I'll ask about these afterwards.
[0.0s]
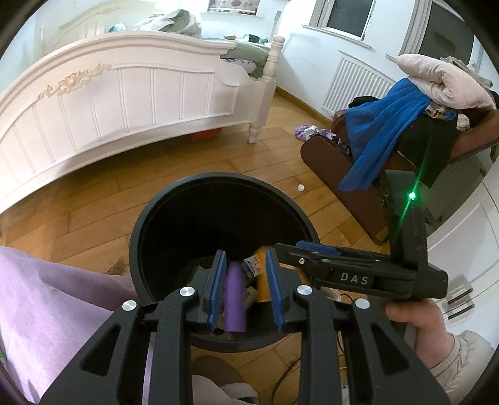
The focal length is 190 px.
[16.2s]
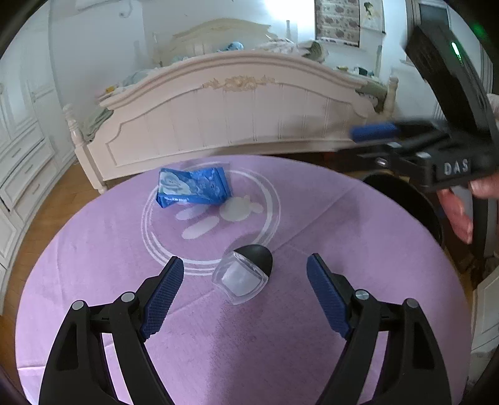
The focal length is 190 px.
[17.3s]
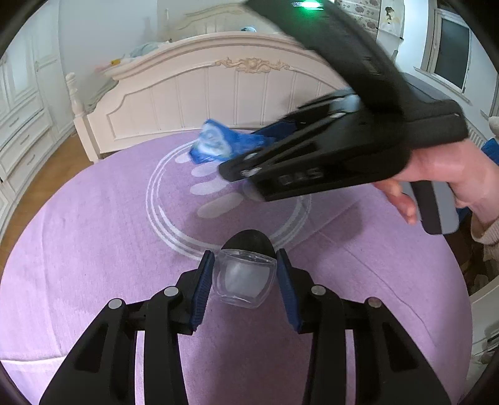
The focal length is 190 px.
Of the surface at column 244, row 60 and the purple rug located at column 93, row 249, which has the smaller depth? the purple rug located at column 93, row 249
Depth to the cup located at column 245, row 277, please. 11.5 cm
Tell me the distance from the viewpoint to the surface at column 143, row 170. 17.6 cm
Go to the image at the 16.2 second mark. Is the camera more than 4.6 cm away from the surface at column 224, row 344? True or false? true
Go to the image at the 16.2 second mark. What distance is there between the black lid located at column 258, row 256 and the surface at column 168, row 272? 7.7 cm
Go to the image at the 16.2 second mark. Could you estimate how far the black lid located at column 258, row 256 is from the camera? 15.1 cm
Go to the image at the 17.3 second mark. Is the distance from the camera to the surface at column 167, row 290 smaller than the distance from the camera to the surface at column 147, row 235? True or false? true
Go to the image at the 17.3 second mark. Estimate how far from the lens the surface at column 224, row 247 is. 12.8 cm
